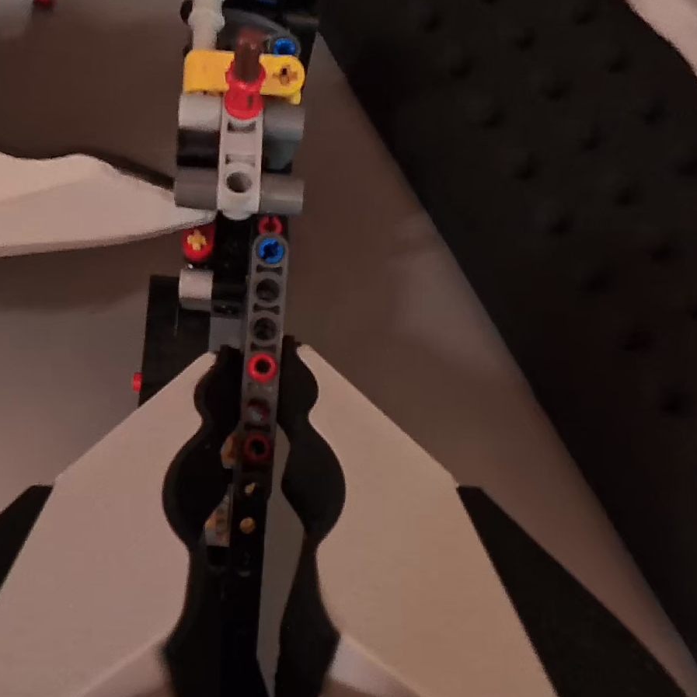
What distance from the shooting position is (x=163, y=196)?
0.124 meters

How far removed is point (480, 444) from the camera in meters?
0.215

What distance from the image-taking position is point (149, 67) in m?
0.250

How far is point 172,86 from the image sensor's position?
24.8 cm

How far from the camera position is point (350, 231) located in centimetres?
23.6

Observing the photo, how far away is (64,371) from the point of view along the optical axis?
207mm

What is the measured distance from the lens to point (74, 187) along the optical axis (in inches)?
4.58

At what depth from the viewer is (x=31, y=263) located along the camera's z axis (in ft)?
0.719
